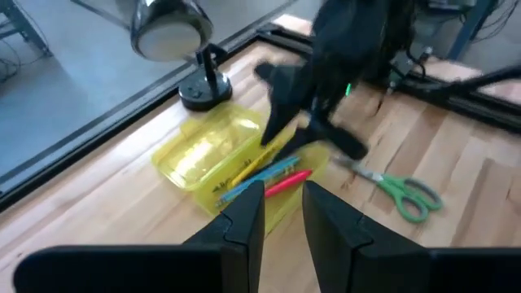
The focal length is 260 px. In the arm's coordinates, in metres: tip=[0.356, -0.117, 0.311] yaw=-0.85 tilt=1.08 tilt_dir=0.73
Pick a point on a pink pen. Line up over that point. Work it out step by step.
Pink pen: at (304, 174)
Going straight down, the gripper lands: below the image
Error right in the image: about 0.060 m
Error up in the image: about 0.221 m
Image right, in the arm's axes = (cos(yaw), sin(yaw)) = (cos(-0.85), sin(-0.85)) = (0.660, -0.751)
Image up, in the arm's axes = (-sin(yaw), cos(yaw)) = (0.751, 0.660)
Move = error right * image right + error up * image up = 0.060 * (0.660, -0.751) + 0.221 * (0.751, 0.660) = (0.206, 0.101) m
Target = tip + move = (0.356, -0.117) + (0.206, 0.101) = (0.562, -0.016) m
Length of the move = sqrt(0.206^2 + 0.101^2) = 0.229 m
Already lined up (within 0.02 m)? 0.229 >= 0.02, so no
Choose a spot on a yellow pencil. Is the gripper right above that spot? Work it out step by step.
Yellow pencil: at (241, 176)
Going straight down, the gripper lands: below the image
Error right in the image: about -0.054 m
Error up in the image: about 0.226 m
Image right, in the arm's axes = (cos(yaw), sin(yaw)) = (cos(-0.85), sin(-0.85)) = (0.660, -0.751)
Image up, in the arm's axes = (-sin(yaw), cos(yaw)) = (0.751, 0.660)
Move = error right * image right + error up * image up = -0.054 * (0.660, -0.751) + 0.226 * (0.751, 0.660) = (0.134, 0.190) m
Target = tip + move = (0.356, -0.117) + (0.134, 0.190) = (0.490, 0.073) m
Length of the move = sqrt(0.134^2 + 0.190^2) = 0.232 m
Lined up (within 0.02 m)? 0.232 >= 0.02, so no
